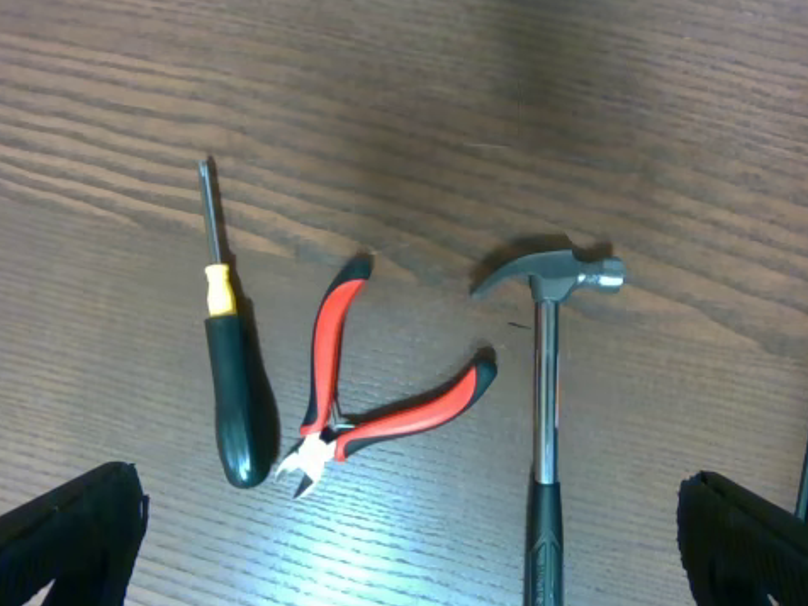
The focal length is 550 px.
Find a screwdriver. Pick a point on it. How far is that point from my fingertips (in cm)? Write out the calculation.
Where the fingertips would meet: pixel (407, 498), depth ≈ 9.5 cm
Screwdriver: pixel (245, 452), depth ≈ 23.7 cm
Forward = object depth − fingertip depth = 23.7 − 9.5 = 14.2 cm
Right of the fingertips ≈ -7.1 cm
Down from the fingertips ≈ 3.1 cm
Straight-line distance = √(forward² + right² + down²) = √(14.2² + (-7.1)² + 3.1²) = 16.2 cm
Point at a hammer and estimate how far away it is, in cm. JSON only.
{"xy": [557, 274], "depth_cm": 24.4}
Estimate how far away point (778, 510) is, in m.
0.08
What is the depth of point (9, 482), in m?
0.26
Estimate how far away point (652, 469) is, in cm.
25.0
